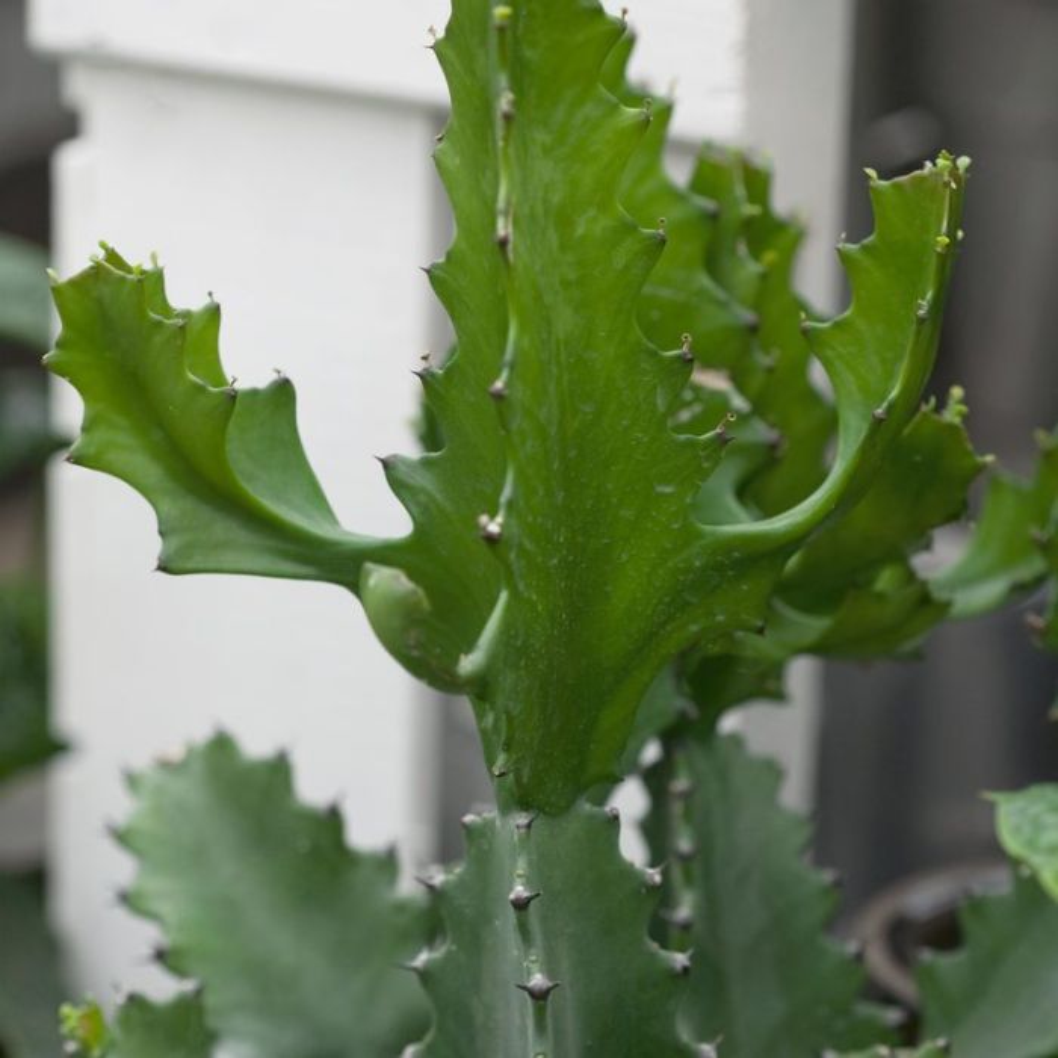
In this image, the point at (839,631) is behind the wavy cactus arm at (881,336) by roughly 139 mm.
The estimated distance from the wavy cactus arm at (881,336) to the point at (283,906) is 360 mm.
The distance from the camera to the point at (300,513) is 836 mm.
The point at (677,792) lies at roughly 985 mm from the camera.
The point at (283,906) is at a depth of 1024 mm.
